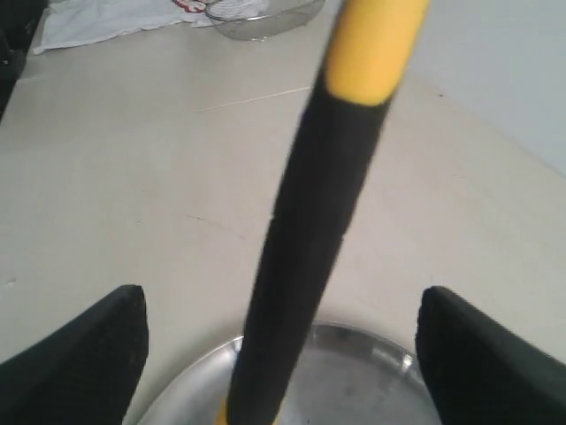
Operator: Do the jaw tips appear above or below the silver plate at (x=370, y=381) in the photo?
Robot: above
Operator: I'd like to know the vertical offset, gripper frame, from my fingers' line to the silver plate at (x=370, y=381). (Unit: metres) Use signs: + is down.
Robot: 0.191
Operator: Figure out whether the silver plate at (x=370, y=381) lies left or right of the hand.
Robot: right
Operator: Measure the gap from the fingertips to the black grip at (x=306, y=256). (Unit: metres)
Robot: 0.046
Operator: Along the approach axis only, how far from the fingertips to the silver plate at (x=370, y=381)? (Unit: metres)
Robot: 0.177
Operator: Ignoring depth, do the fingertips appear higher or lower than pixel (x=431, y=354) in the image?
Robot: higher
